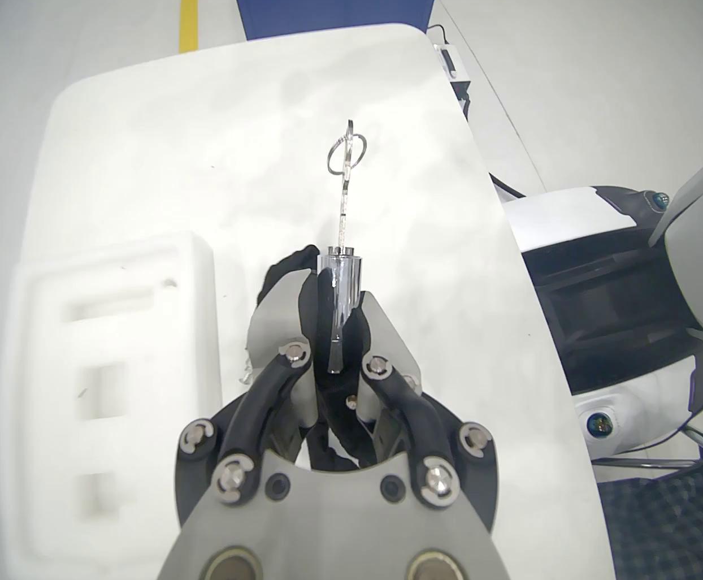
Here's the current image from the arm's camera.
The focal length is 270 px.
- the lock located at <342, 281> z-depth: 4.2 inches.
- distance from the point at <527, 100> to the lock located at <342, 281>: 63.7 inches.
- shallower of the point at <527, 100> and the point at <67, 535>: The point at <67, 535>.
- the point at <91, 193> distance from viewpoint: 12.6 inches.
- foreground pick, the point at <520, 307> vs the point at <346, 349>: The point at <346, 349>.
